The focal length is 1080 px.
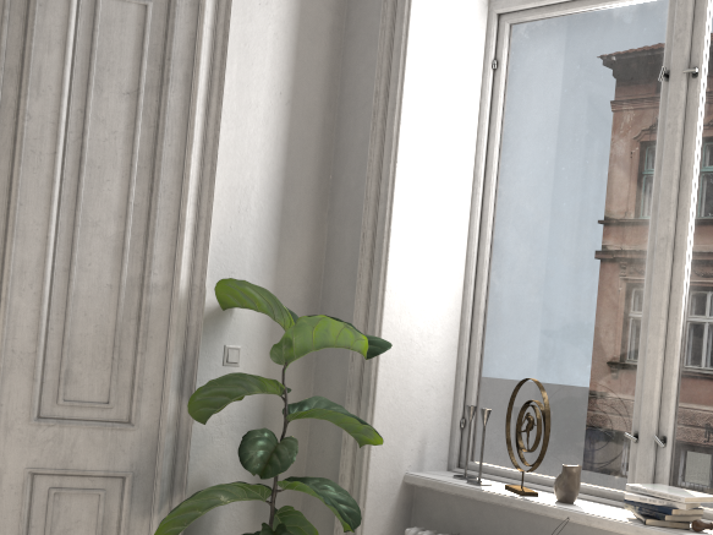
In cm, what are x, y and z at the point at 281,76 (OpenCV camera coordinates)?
(-29, -75, 427)

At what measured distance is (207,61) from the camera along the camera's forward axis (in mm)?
4009

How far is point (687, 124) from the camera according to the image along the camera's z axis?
3.88 meters

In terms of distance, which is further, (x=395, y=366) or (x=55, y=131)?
(x=395, y=366)

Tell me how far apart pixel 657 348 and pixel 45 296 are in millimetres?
2159

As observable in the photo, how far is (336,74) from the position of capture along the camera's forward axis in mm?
4473

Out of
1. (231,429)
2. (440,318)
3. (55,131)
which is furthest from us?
(440,318)

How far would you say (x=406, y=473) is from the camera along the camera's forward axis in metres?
4.28

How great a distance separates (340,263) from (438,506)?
40.7 inches

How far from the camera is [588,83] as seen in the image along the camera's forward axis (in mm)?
4225

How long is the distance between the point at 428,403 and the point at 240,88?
1.45 meters

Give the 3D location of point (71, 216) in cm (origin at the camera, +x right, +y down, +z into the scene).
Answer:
(-101, -18, 384)

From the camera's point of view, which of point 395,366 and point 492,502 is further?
point 395,366

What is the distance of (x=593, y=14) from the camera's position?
424 cm

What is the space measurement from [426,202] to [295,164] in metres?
0.54

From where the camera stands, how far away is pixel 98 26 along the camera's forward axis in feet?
12.7

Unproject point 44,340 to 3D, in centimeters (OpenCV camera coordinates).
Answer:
(-110, 26, 379)

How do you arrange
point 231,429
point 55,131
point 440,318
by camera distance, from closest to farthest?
1. point 55,131
2. point 231,429
3. point 440,318

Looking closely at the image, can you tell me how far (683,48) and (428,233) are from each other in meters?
1.16

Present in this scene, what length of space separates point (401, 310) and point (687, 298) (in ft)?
3.50

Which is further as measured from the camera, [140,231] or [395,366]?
[395,366]

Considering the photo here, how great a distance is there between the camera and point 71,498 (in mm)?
3817

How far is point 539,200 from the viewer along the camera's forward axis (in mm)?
4330
